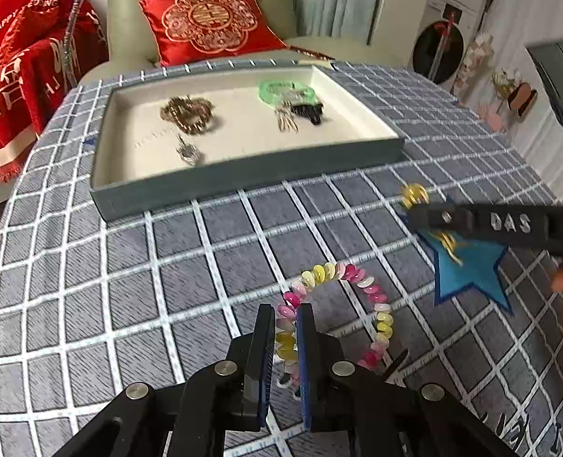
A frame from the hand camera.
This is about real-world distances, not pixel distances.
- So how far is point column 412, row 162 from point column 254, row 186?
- ~0.184m
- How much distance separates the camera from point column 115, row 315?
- ~0.155m
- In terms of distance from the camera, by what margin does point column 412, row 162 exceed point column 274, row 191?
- ~0.059m
